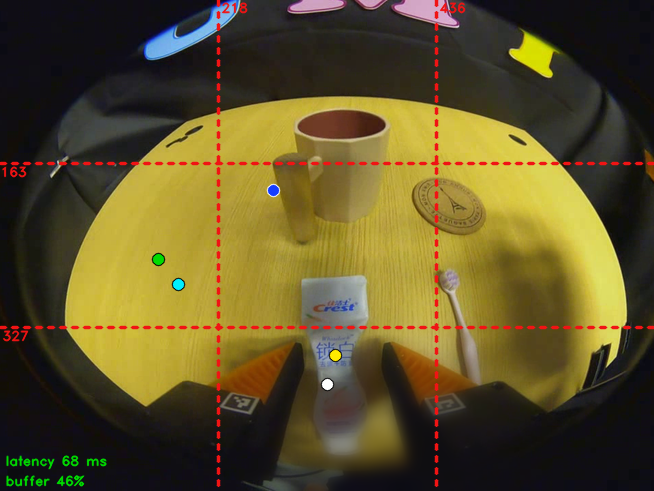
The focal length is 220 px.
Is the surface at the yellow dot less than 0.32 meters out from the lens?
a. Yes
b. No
a
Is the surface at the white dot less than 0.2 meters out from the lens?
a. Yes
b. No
a
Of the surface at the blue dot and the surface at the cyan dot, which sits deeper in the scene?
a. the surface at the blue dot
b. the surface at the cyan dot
a
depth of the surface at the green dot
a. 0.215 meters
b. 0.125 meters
a
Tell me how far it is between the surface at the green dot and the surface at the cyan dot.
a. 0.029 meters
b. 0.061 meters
b
